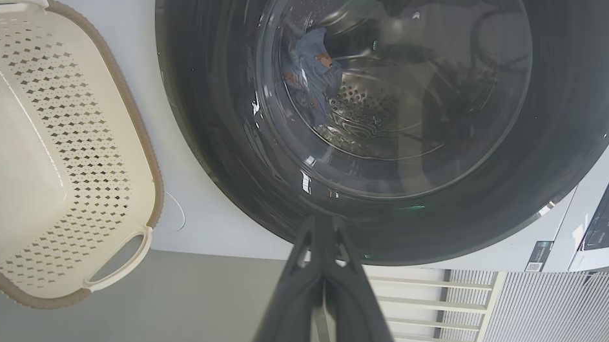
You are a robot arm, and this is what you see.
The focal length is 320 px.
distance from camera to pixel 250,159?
Roughly 38.9 centimeters from the viewpoint.
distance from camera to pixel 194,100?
Roughly 36.6 centimeters from the viewpoint.
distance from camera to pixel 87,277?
Roughly 38.2 centimeters from the viewpoint.
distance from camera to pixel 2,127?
Roughly 40.7 centimeters from the viewpoint.
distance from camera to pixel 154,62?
Roughly 39.3 centimeters from the viewpoint.
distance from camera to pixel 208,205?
Roughly 51.0 centimeters from the viewpoint.
